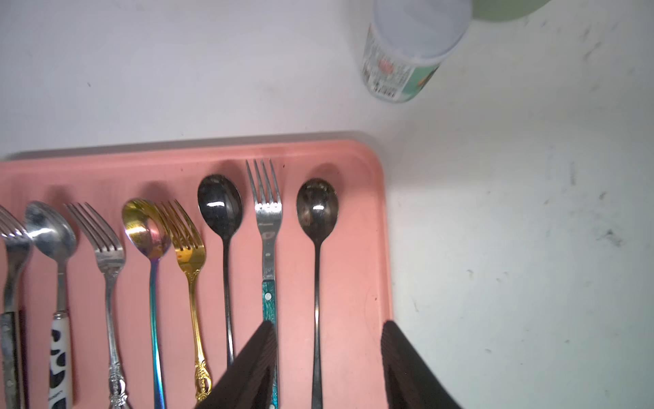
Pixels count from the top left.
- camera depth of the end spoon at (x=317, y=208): 7.7 inches
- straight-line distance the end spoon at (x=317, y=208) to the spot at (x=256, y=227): 2.5 inches
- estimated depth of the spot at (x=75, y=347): 8.3 inches
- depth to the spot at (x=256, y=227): 8.5 inches
